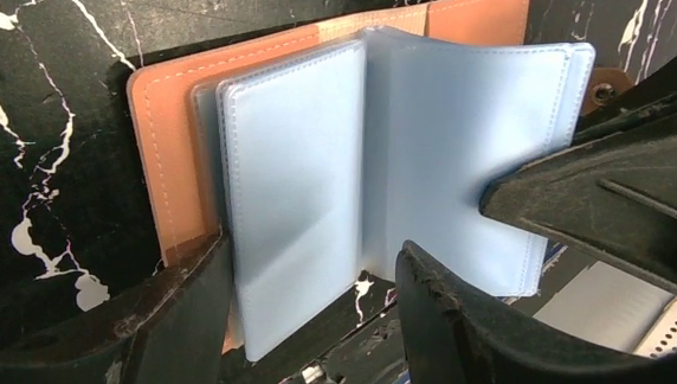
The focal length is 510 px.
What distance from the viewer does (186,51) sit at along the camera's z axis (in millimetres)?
127

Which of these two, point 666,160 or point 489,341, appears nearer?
point 489,341

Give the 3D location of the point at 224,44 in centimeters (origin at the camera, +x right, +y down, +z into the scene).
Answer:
(-3.0, -3.9, 13.3)

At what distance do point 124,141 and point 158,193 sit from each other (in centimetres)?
1.6

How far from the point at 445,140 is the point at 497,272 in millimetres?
53

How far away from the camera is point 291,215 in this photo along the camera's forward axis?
0.16 metres

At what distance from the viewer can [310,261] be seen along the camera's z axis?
0.563ft

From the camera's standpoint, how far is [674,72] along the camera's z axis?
0.17 meters

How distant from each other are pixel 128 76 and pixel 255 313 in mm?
81

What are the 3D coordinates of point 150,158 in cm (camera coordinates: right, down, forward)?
(-4.7, -0.8, 12.6)

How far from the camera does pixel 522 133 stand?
0.15 metres

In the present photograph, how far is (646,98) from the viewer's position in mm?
165

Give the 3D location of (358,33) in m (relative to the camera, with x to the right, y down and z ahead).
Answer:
(0.006, -0.049, 0.157)

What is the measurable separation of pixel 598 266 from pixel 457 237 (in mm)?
341

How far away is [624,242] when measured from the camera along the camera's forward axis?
172mm

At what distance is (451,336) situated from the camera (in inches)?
3.37

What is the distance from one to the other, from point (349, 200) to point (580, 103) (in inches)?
3.03

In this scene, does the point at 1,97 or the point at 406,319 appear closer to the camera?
the point at 1,97

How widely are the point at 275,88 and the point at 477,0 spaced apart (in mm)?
97

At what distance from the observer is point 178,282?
0.10 m

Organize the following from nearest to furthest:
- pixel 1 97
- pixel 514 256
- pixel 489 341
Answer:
pixel 489 341 < pixel 1 97 < pixel 514 256

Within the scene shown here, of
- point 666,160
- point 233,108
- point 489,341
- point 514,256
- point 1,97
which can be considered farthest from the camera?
point 514,256

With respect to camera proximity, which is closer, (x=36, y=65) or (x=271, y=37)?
(x=36, y=65)
